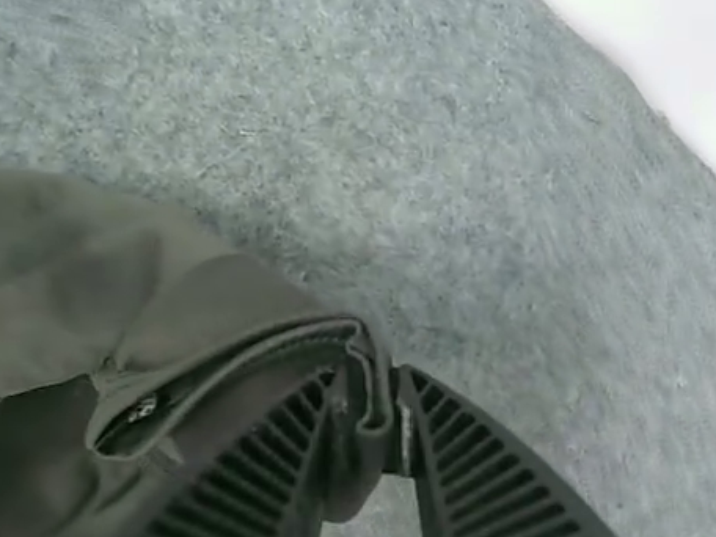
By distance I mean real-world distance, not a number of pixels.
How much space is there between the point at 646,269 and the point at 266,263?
8.80 inches

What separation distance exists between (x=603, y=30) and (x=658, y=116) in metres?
0.064

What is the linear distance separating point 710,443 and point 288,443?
1.225 feet

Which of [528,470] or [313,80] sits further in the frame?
[313,80]

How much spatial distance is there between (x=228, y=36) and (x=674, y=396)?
310mm

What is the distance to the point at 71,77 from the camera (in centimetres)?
31.3

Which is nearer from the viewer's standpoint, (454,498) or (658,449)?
(454,498)

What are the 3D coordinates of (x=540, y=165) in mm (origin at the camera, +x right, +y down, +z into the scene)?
(102, -57, 387)

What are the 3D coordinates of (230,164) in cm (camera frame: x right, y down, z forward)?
(-5.8, -4.8, 33.0)

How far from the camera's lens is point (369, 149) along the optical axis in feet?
1.160

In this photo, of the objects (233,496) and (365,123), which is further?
(365,123)

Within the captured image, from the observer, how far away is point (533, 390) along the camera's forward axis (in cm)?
36.8

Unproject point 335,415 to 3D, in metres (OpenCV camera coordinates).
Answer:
(-0.004, 0.025, 0.122)

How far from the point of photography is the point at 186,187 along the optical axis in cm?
32.2

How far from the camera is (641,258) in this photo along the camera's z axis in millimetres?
403

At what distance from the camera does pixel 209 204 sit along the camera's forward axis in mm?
325

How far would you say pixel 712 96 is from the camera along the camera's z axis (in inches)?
16.00

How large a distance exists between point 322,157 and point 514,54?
13.2 cm

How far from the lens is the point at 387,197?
0.354m

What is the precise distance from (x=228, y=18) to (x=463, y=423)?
275 millimetres

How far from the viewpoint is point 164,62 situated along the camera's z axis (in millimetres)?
326
